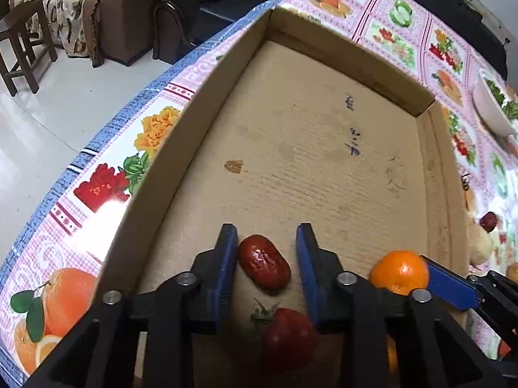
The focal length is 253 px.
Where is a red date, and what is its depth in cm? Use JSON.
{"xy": [264, 263], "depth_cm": 11.5}
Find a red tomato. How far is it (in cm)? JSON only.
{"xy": [287, 340], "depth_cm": 8.7}
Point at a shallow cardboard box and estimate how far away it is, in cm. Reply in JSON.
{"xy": [318, 151], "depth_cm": 18.0}
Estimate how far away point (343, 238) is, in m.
0.151
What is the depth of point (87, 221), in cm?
11.5
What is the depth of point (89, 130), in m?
0.954
